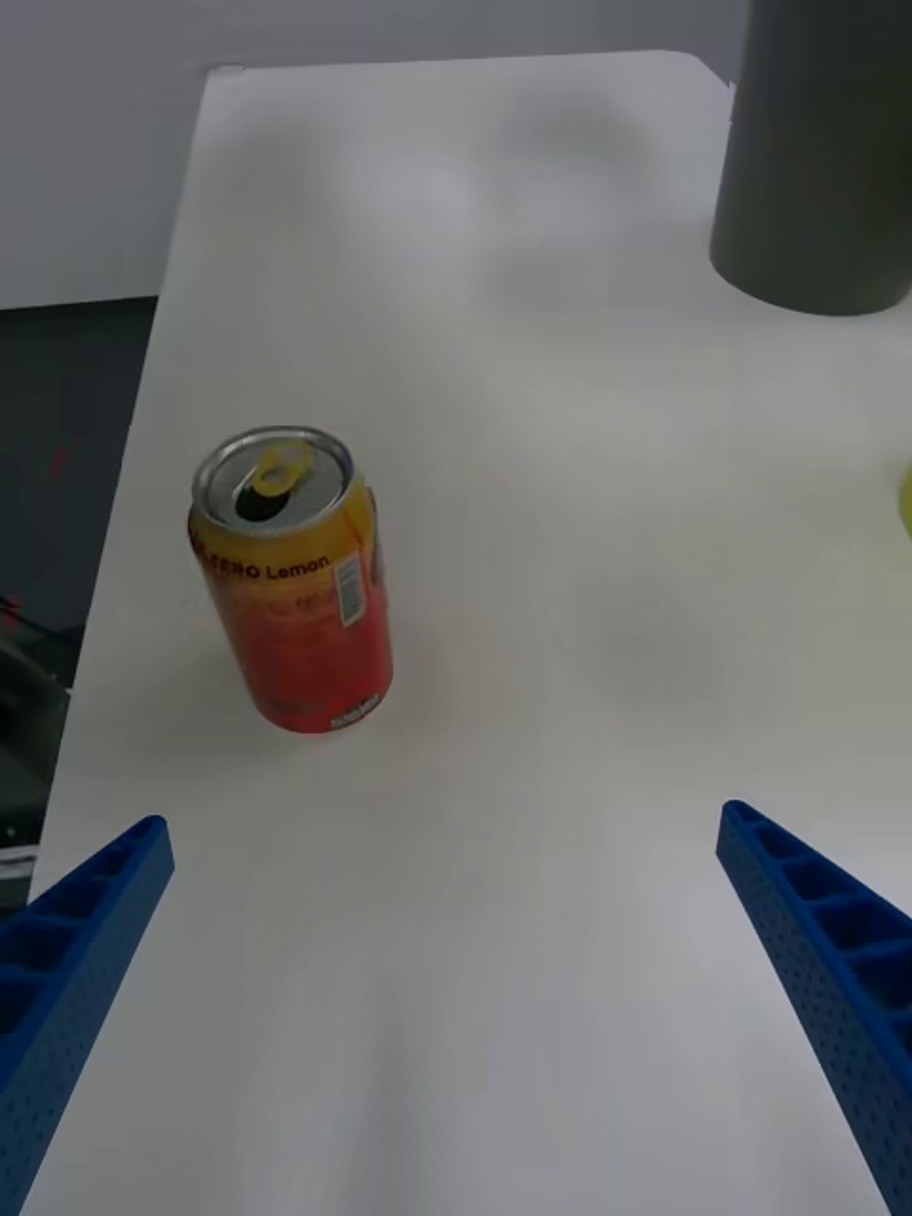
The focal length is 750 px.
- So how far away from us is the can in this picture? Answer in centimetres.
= 24.5
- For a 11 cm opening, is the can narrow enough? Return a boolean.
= true
